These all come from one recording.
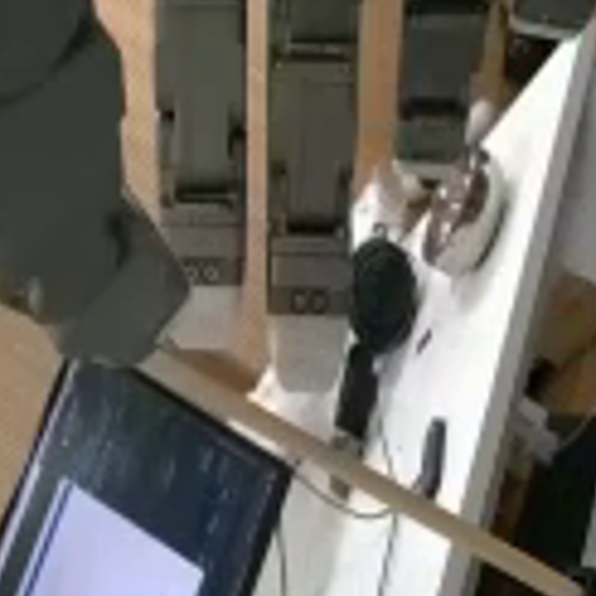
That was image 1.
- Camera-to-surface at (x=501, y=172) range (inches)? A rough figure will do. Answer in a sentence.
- The surface at (x=501, y=172) lies at roughly 28 inches from the camera.
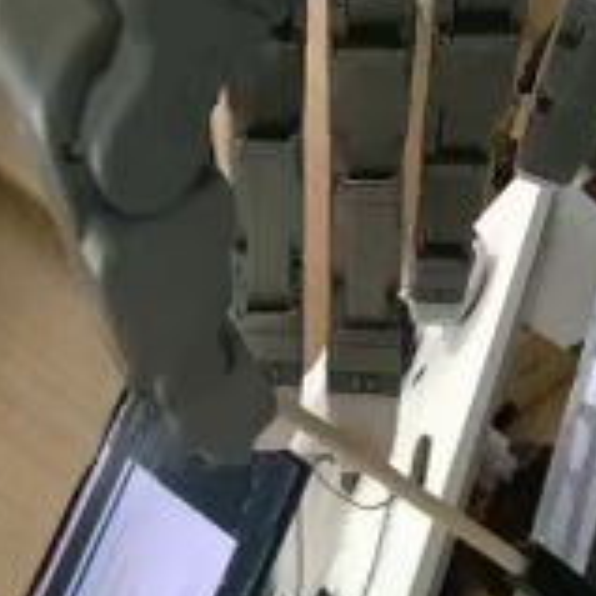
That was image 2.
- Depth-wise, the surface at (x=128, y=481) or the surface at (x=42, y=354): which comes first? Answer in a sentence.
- Comparing the surface at (x=128, y=481) with the surface at (x=42, y=354), the nearer to the camera is the surface at (x=128, y=481).
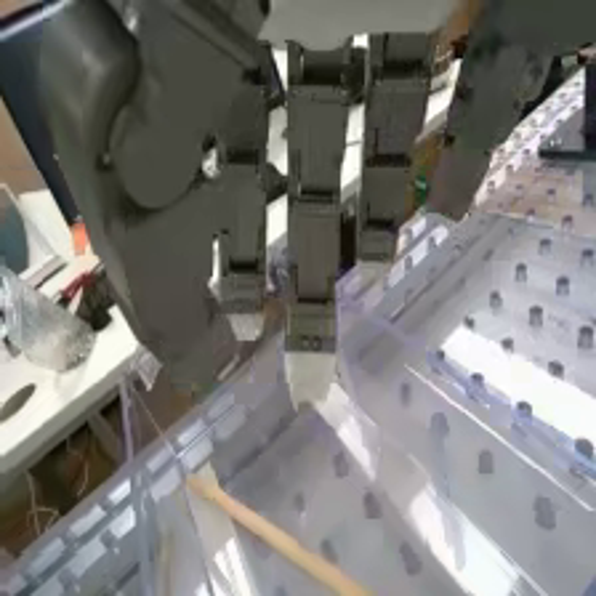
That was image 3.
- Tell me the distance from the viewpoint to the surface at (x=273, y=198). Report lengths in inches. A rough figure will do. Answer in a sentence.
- The camera is separated from the surface at (x=273, y=198) by 28 inches.
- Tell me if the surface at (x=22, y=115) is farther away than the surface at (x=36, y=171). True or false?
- False.
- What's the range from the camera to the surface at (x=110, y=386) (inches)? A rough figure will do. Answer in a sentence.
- The distance from the camera to the surface at (x=110, y=386) is 19 inches.
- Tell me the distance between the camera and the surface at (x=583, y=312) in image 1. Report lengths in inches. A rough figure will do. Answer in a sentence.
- The camera's distance to the surface at (x=583, y=312) in image 1 comes out to 78 inches.
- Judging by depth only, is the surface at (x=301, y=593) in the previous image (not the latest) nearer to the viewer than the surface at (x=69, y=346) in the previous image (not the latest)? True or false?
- True.
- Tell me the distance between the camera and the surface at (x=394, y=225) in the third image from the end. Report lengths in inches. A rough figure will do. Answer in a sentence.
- The distance from the camera to the surface at (x=394, y=225) in the third image from the end is 43 inches.
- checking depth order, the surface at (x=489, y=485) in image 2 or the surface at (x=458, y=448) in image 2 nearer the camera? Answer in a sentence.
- Weighing the surface at (x=489, y=485) in image 2 against the surface at (x=458, y=448) in image 2 for camera distance, the nearer is the surface at (x=458, y=448) in image 2.
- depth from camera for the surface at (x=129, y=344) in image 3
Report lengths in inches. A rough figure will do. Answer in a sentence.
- The depth of the surface at (x=129, y=344) in image 3 is 21 inches.
